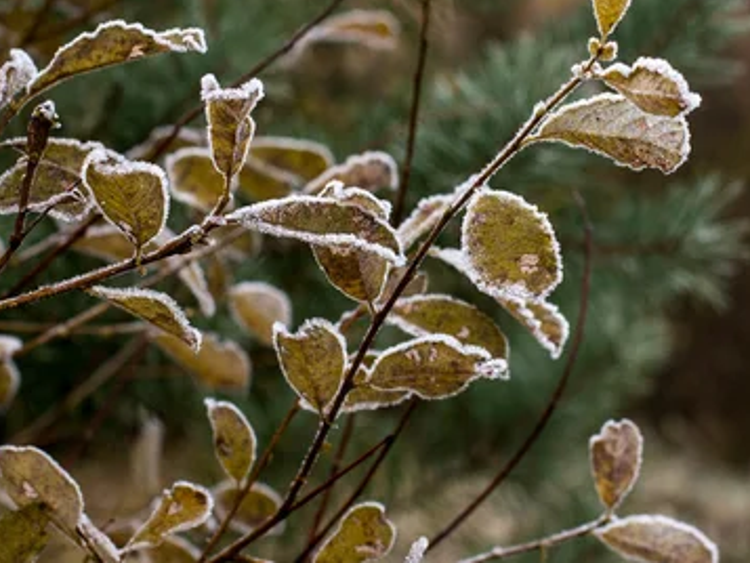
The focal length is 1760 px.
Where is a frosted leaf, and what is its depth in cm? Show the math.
Position in the image: (112, 51)
Opposite edges: (17, 99), (200, 30)
Span in pixels = √((200 − 17)² + (99 − 30)²) = 196 px
Physical span ≈ 5.6 cm
Distance from the camera = focal length × physical span ÷ span in pixels = 1760 × 5.6 ÷ 196 = 50.3 cm
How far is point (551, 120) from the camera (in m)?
0.488
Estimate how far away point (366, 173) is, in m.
0.613
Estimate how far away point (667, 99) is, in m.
0.475
